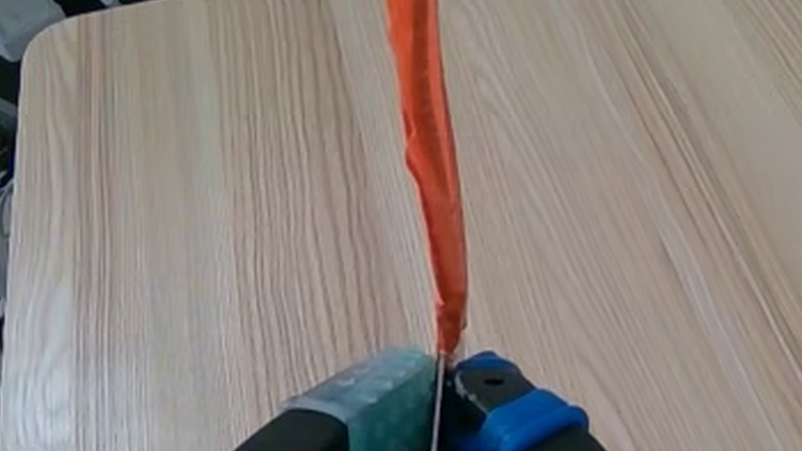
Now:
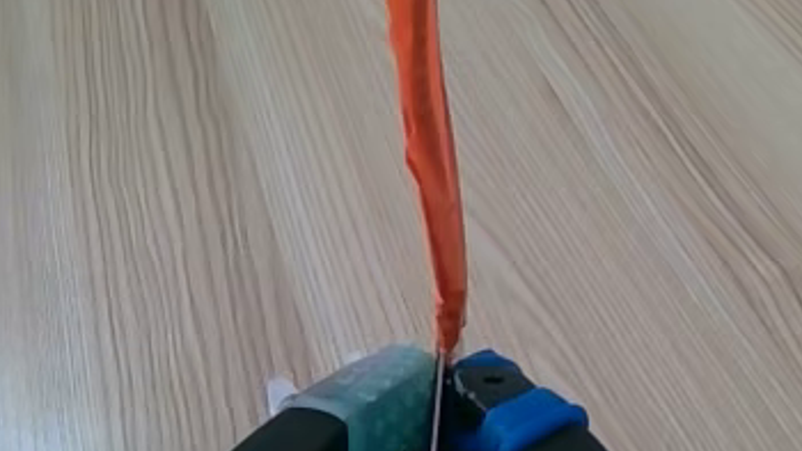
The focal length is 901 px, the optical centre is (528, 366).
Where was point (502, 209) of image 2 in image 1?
[615, 365]
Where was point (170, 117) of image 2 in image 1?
[325, 236]
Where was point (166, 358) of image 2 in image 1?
out of view
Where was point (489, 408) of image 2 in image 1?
on the gripper
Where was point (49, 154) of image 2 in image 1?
[218, 259]
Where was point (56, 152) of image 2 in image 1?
[224, 258]
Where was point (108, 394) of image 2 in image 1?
out of view
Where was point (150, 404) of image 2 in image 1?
out of view
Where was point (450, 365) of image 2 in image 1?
on the gripper
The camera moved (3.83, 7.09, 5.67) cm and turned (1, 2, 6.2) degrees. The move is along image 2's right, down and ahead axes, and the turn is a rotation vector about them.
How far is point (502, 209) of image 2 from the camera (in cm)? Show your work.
Match in image 1: (615, 365)
Lens distortion: small
Corrected for the turn = (615, 365) rotated by (-1, -2, -6.2) degrees = (584, 373)
Disparity in y = 373 - 209 = 164 px
Pixels from centre = 373 - 366 = 7 px
Depth = (focal length × move down - pixels from centre × move ahead) / disparity = (901 × 7.09 - 7 × 5.67) / 164 = (6388.09 - 39.69) / 164 = 6348.4 / 164 = 38.7 cm
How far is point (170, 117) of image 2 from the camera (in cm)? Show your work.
Match in image 1: (325, 236)
Lens distortion: small
Corrected for the turn = (325, 236) rotated by (-1, -2, -6.2) degrees = (280, 275)
Disparity in y = 275 - 117 = 158 px
Pixels from centre = 275 - 366 = -91 px
Depth = (focal length × move down - pixels from centre × move ahead) / disparity = (901 × 7.09 - (-91) × 5.67) / 158 = (6388.09 - (-515.97)) / 158 = 6904.06 / 158 = 43.7 cm
